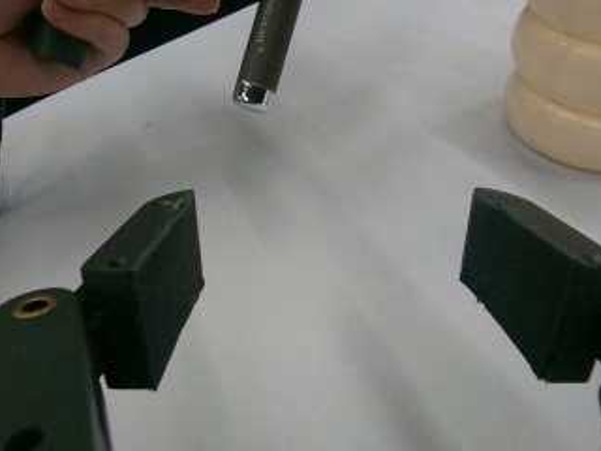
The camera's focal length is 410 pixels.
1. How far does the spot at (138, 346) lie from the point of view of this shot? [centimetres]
7.4 cm.
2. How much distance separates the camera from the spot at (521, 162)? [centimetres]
Roughly 21.8 cm from the viewpoint.
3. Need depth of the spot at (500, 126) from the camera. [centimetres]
Around 24.1 cm.
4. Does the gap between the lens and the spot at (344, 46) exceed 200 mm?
yes
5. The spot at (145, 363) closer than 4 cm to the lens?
no
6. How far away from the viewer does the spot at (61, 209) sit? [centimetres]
The spot at (61, 209) sits about 29.3 cm away.
